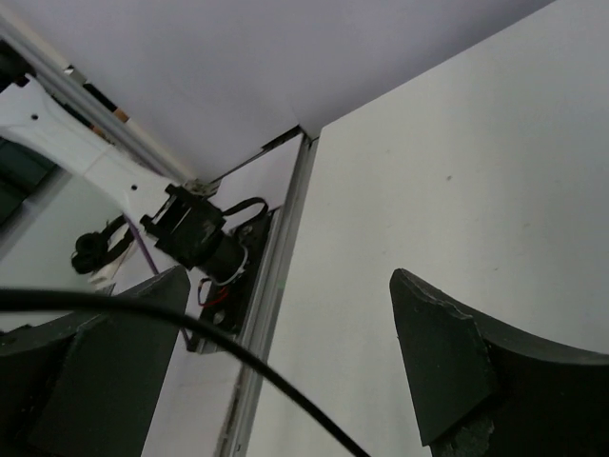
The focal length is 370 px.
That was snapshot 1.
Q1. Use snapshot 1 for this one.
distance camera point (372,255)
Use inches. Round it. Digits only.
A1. 15

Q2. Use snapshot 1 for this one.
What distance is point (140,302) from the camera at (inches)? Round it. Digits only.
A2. 4

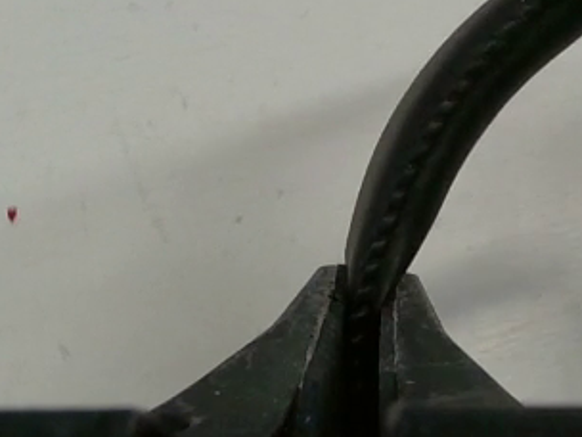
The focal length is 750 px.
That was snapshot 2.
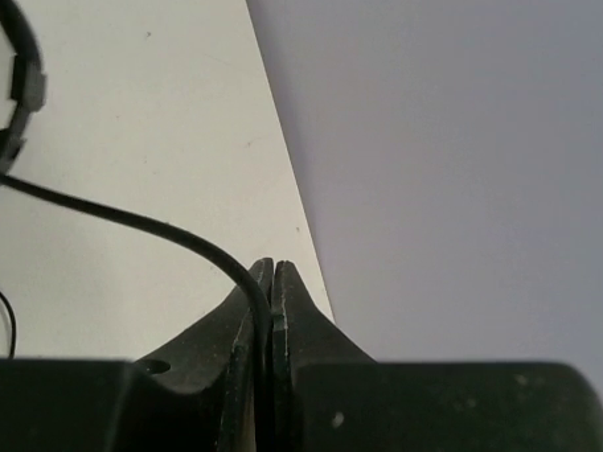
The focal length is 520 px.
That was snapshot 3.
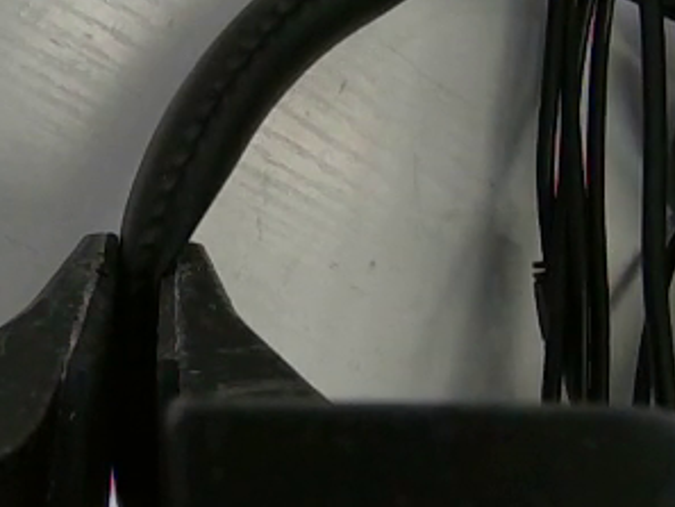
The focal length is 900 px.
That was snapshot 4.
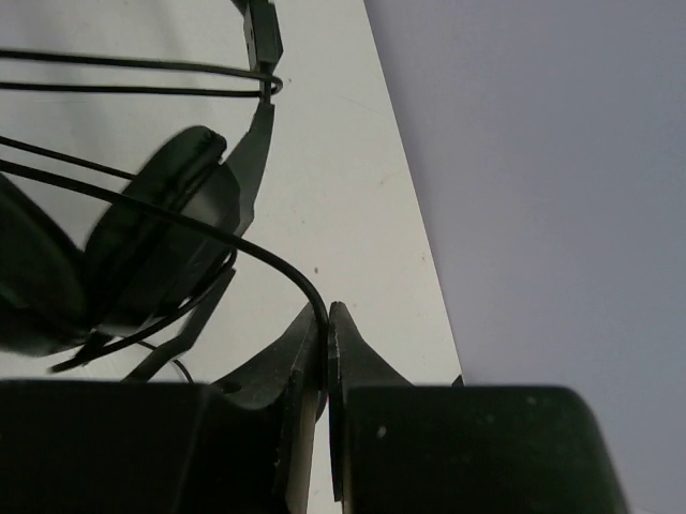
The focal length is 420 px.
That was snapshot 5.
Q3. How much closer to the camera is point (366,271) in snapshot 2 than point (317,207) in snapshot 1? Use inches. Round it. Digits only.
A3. 16

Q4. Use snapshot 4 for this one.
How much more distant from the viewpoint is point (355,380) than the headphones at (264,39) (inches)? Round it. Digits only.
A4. 3

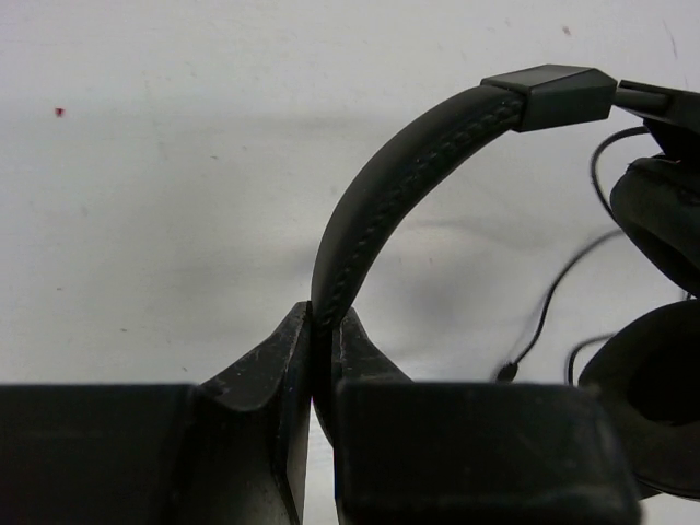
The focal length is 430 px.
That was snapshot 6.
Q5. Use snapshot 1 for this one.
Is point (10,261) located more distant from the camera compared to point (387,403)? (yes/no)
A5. yes

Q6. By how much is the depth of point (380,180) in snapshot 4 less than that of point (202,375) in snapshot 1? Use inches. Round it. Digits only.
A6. 10

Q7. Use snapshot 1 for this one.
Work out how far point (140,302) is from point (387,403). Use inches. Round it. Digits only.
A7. 9

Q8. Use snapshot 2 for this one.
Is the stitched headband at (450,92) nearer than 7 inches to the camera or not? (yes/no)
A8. yes

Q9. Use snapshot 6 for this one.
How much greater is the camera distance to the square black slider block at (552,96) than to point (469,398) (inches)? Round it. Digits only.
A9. 3

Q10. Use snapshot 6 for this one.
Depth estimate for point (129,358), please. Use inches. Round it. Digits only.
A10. 11

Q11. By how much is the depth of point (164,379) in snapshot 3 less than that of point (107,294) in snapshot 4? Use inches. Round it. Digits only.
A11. 3

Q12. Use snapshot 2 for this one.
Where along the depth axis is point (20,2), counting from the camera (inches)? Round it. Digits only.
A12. 15

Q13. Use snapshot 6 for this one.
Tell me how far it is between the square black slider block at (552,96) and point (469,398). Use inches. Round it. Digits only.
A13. 4

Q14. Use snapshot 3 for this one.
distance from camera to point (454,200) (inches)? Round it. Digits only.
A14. 23

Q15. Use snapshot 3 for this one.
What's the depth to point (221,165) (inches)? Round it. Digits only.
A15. 24

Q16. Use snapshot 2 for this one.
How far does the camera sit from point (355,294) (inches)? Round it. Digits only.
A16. 5

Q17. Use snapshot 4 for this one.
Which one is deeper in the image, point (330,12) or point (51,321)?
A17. point (330,12)

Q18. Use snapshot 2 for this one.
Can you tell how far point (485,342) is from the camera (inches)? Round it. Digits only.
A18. 12

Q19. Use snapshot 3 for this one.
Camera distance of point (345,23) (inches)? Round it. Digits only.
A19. 24

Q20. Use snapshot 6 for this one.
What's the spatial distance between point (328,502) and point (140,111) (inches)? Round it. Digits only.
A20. 12

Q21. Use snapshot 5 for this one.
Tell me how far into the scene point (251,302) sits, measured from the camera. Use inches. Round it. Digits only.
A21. 16

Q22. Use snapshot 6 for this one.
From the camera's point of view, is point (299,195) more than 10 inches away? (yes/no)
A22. yes

